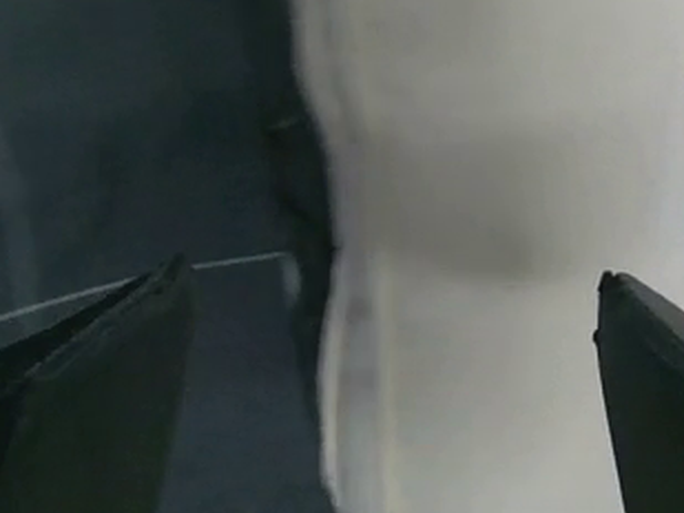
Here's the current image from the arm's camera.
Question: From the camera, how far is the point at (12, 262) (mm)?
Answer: Looking through the camera, the point at (12, 262) is about 233 mm away.

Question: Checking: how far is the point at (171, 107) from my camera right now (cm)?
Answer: From the viewpoint of this photo, the point at (171, 107) is 23.4 cm away.

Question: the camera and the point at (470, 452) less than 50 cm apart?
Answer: Yep.

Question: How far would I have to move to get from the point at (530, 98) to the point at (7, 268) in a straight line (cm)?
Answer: Straight-line distance, the point at (530, 98) to the point at (7, 268): 14.0 cm.

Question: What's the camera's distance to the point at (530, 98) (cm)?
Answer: From the lens, the point at (530, 98) is about 19.3 cm away.

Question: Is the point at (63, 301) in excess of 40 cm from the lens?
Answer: Nope.

